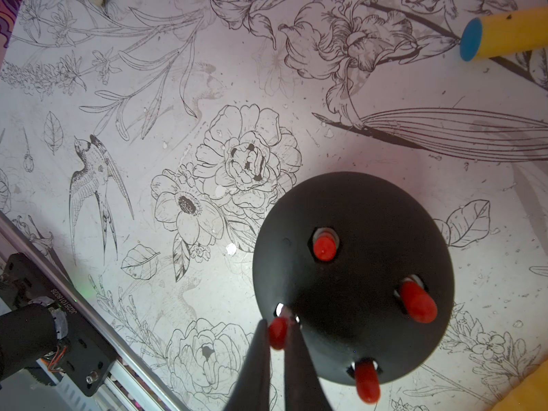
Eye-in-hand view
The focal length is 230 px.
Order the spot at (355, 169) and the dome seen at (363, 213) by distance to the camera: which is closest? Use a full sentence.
For the spot at (355, 169) versus the dome seen at (363, 213), closer to the camera is the dome seen at (363, 213).

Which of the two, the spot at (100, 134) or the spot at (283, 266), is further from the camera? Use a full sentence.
Checking the spot at (100, 134) against the spot at (283, 266), the farther from the camera turns out to be the spot at (100, 134).

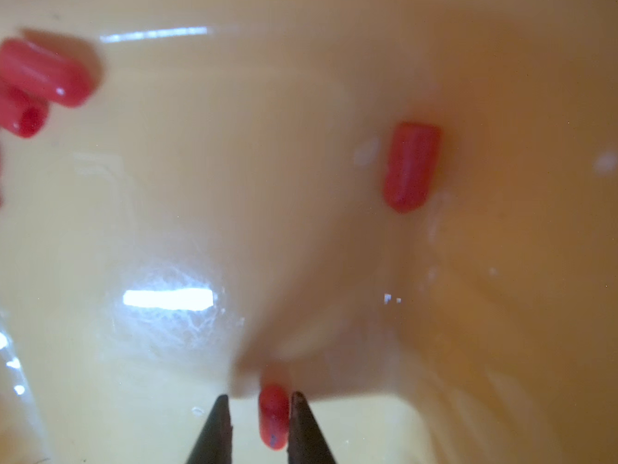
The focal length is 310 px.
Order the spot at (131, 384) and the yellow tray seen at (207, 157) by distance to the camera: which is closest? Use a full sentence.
For the spot at (131, 384) versus the yellow tray seen at (207, 157), closer to the camera is the yellow tray seen at (207, 157).

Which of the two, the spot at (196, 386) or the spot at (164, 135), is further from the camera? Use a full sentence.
Checking the spot at (196, 386) against the spot at (164, 135), the farther from the camera turns out to be the spot at (196, 386).

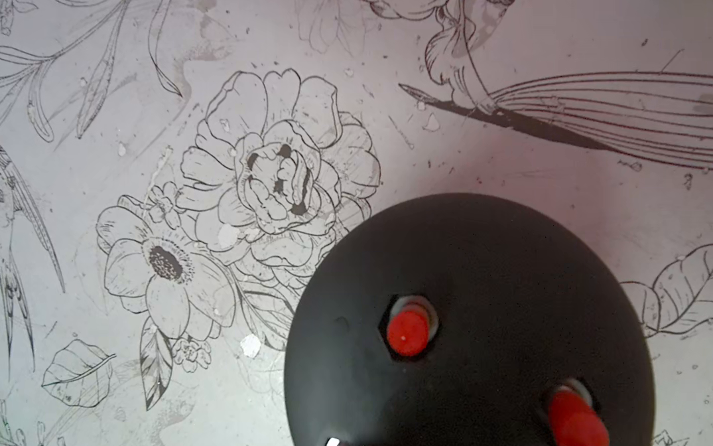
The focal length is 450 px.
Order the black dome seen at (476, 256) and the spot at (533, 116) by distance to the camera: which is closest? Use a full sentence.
For the black dome seen at (476, 256) versus the spot at (533, 116), closer to the camera is the black dome seen at (476, 256).

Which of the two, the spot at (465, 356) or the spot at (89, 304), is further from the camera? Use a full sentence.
Checking the spot at (465, 356) against the spot at (89, 304), the farther from the camera turns out to be the spot at (89, 304).

